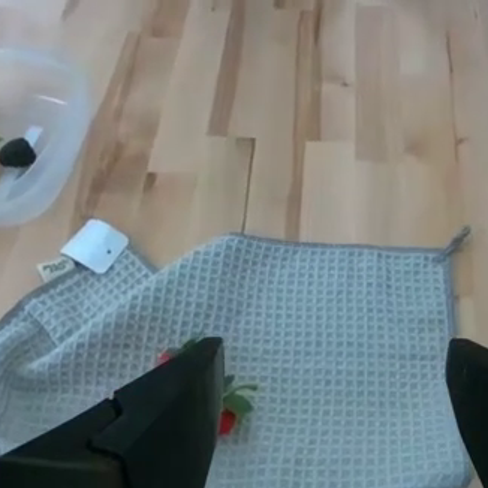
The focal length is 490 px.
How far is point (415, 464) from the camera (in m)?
0.28
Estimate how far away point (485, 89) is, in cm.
45.7
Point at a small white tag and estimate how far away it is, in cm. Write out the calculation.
Pixel: (98, 244)
Edge pixels: (83, 264), (109, 225)
Size in pixels = sqrt((109 - 83)^2 + (264 - 225)^2) = 47 px
True size ≈ 3.4 cm
Distance from the camera = focal length * true size / size in pixels = 490 * 3.4 / 47 = 35.4 cm
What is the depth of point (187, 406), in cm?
7.9
